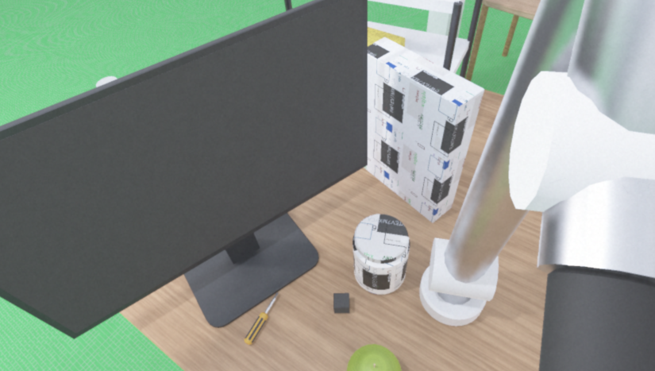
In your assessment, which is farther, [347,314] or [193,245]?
[347,314]

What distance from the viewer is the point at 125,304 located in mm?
592

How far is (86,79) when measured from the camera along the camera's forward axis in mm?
2277

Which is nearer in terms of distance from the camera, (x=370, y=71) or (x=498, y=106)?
(x=370, y=71)

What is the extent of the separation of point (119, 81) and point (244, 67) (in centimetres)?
13.4

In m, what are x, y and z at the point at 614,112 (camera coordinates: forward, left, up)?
(0.178, -0.131, 0.033)

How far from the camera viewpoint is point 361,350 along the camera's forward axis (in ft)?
1.79

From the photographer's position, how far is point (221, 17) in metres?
2.62

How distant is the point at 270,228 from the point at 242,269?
9.5cm

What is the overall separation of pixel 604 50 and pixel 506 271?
1.863 feet

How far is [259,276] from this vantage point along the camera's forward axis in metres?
0.69

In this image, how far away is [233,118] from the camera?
1.621 feet

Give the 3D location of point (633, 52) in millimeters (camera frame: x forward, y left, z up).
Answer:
(163, -128, 56)

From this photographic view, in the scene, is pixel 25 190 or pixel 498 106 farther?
pixel 498 106

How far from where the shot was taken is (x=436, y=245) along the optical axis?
0.56m

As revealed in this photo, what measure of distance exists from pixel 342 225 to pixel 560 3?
0.58 m

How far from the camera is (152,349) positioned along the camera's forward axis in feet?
4.10
